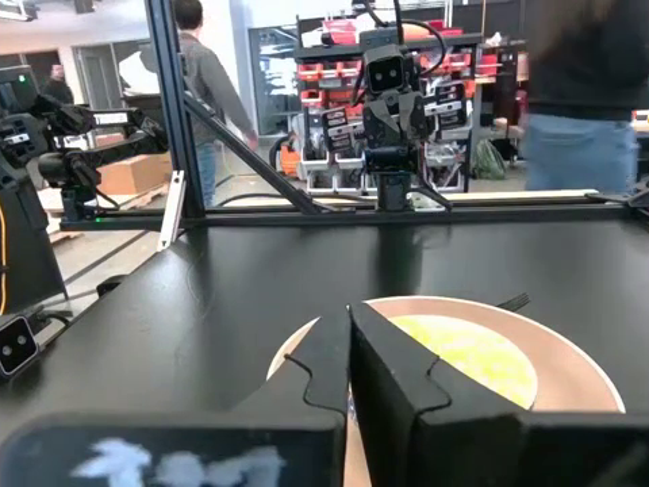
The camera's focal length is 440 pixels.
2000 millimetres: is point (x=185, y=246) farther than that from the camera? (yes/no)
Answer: no
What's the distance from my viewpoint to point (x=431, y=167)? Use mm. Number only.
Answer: 2238
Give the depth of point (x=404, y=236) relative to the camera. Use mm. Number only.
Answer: 679
